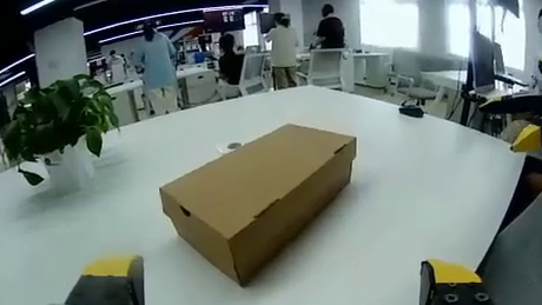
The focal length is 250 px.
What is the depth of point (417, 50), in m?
4.000
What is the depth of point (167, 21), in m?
5.369
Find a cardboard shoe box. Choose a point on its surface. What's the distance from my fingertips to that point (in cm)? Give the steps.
Where the fingertips would meet: pixel (279, 243), depth: about 12.4 cm
Cardboard shoe box: pixel (239, 207), depth: about 27.1 cm
Ahead = object depth - fingertip depth = 27.1 - 12.4 = 14.7 cm
Right of the fingertips: about -4.8 cm
Down from the fingertips: about 1.7 cm
Distance = sqrt(ahead^2 + right^2 + down^2) = sqrt(14.7^2 + (-4.8)^2 + 1.7^2) = 15.6 cm
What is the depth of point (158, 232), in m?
0.357
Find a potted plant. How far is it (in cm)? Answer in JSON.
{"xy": [74, 104], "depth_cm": 40.6}
